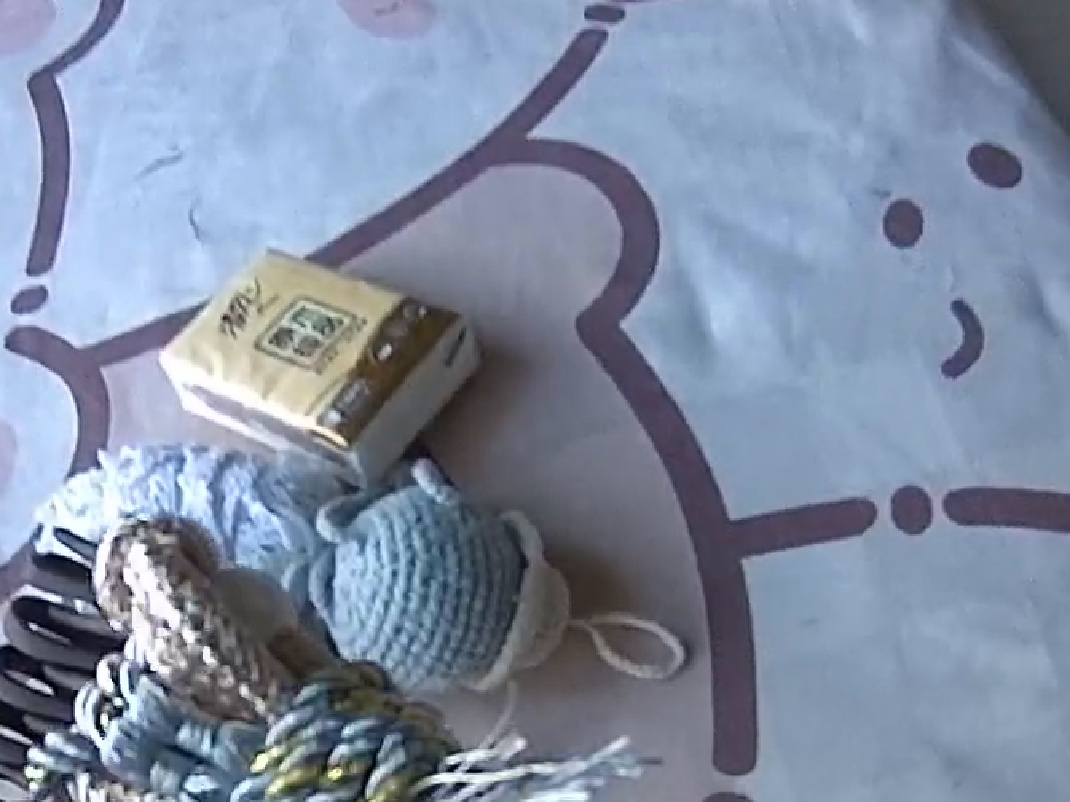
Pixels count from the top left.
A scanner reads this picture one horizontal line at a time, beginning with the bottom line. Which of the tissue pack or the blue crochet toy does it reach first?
The blue crochet toy.
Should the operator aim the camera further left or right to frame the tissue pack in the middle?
Left.
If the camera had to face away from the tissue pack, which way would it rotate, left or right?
Right.
